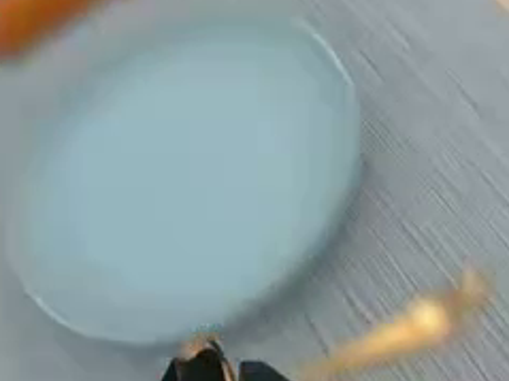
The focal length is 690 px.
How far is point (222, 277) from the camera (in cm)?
33.4
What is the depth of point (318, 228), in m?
0.31
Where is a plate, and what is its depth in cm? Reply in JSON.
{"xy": [186, 188], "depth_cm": 36.8}
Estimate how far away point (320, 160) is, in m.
0.33
